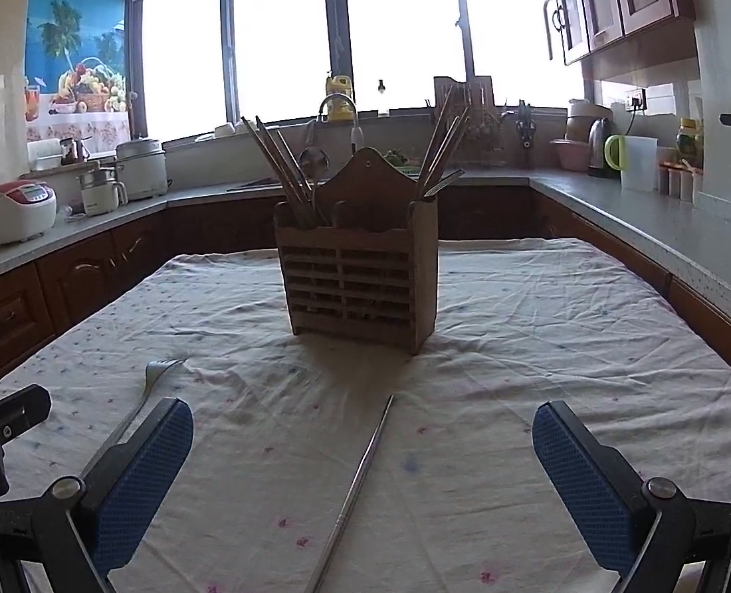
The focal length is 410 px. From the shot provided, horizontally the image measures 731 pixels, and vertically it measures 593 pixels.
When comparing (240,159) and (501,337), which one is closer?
(501,337)

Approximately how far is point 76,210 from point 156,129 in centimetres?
93.9

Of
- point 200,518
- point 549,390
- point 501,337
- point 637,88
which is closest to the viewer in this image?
point 200,518

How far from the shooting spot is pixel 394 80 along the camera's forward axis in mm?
1892

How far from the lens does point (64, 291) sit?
102.8cm

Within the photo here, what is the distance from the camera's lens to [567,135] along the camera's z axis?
1.504 m

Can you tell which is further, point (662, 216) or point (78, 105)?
point (78, 105)

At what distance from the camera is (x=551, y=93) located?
1.761 metres

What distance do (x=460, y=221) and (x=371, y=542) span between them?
130.1 centimetres

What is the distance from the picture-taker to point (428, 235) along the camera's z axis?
36.5 cm

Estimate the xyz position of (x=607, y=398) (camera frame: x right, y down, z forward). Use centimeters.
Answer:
(18.9, 8.1, 27.4)

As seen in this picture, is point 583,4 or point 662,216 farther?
point 583,4

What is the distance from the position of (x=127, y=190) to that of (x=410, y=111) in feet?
4.768

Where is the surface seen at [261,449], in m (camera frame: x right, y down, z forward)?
(-0.072, 0.107, 0.265)

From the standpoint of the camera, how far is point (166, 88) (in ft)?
6.831

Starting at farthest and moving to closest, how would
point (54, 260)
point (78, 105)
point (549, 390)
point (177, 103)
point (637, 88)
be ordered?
point (177, 103)
point (78, 105)
point (637, 88)
point (54, 260)
point (549, 390)

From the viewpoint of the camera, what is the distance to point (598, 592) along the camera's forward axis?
0.436 feet

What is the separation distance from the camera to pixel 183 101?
2104mm

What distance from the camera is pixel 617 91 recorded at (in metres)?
1.455

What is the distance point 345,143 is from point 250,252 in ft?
4.254

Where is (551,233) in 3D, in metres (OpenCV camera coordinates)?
(0.521, -0.174, 1.058)

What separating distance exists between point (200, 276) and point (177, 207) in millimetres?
1077

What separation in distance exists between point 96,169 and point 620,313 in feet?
5.914
